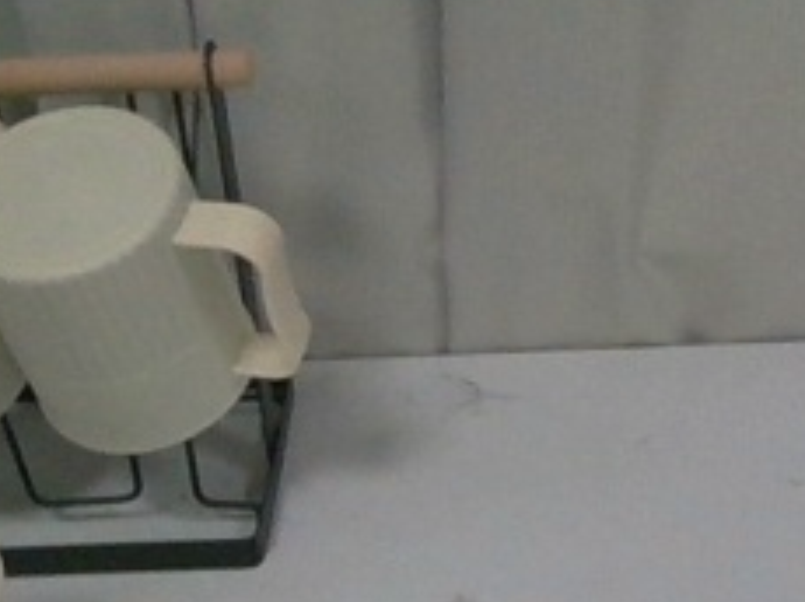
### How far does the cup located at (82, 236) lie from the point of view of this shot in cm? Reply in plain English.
The cup located at (82, 236) has a depth from the camera of 42 cm.

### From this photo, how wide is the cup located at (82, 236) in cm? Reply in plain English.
The span of the cup located at (82, 236) from edge to edge is 9 cm.

